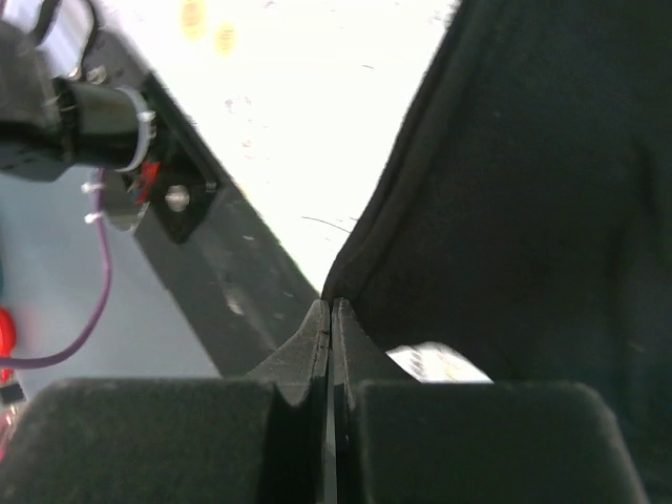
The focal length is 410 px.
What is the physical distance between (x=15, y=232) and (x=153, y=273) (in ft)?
1.010

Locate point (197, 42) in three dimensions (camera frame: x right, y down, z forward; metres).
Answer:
(-0.099, -0.154, 0.293)

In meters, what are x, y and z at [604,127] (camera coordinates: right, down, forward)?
(0.094, -0.045, 0.144)

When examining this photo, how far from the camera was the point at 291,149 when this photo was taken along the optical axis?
25.6cm

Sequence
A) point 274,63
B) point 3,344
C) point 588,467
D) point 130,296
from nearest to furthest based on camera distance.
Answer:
point 588,467
point 274,63
point 130,296
point 3,344

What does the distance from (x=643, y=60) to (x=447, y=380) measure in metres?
0.163

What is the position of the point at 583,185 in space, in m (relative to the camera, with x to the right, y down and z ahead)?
(0.090, -0.026, 0.149)

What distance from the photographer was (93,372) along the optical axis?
17.32 inches

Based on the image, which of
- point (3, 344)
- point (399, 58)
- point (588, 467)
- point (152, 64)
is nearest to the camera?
point (588, 467)

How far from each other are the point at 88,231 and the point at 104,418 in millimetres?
449

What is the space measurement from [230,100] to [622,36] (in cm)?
22.4

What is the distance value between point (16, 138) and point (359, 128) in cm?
20.0

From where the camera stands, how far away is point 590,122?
0.477 feet

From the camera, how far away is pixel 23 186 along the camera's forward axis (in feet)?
1.620

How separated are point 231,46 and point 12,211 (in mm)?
432

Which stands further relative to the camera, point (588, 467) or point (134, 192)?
point (134, 192)

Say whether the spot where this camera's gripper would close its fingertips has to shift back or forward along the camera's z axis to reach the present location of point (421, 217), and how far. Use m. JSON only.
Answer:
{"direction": "forward", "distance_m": 0.031}

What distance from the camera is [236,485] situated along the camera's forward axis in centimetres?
3.0

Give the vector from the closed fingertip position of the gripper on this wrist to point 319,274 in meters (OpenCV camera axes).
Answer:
(-0.009, -0.008, 0.104)

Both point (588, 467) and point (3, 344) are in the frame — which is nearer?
point (588, 467)

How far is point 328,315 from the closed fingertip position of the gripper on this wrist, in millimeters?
24

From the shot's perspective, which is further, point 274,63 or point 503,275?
point 274,63

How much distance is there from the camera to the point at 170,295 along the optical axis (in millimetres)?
344

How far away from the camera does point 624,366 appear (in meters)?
0.152

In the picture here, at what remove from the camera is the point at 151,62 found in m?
0.325

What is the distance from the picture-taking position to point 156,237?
34.8 cm

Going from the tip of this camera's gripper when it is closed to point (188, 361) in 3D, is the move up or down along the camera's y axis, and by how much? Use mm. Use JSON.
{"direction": "down", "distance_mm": 68}
